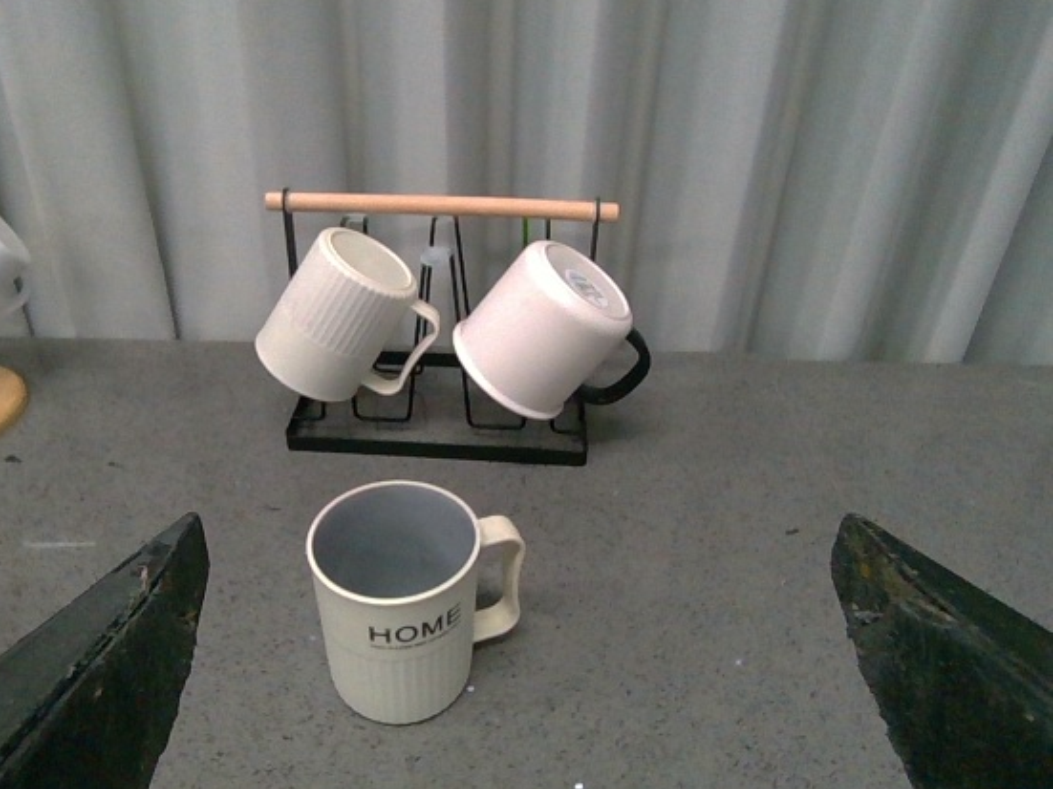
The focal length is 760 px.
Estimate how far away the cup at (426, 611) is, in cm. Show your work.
Physical size ≈ 11.6 cm
Endpoints: (401, 480), (445, 707)
Size in the image = √((445 - 401)² + (707 - 480)²) = 231 px
Depth = focal length · physical size / size in the image = 760 · 11.6 / 231 = 38.2 cm
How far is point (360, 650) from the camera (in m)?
0.354
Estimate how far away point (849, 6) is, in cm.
58.4
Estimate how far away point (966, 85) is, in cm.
59.8
